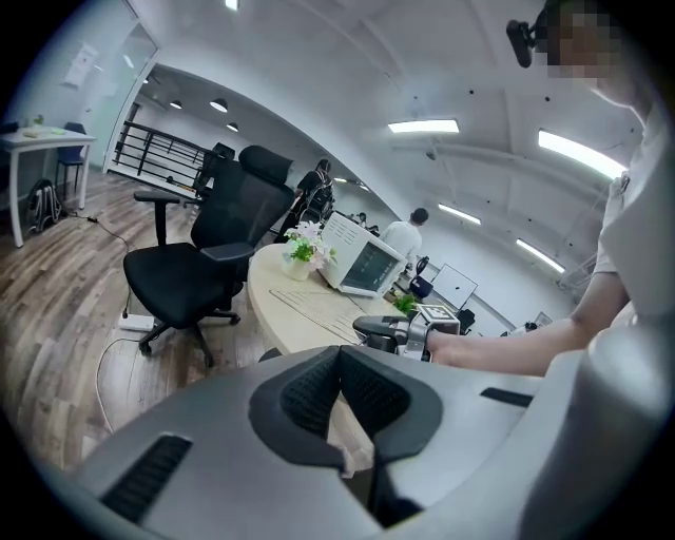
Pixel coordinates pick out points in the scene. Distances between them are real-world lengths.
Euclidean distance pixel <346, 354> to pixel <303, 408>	4 cm.
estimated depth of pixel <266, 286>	42 cm.
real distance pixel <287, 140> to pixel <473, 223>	561 cm.
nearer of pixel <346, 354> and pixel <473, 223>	Pixel <346, 354>.
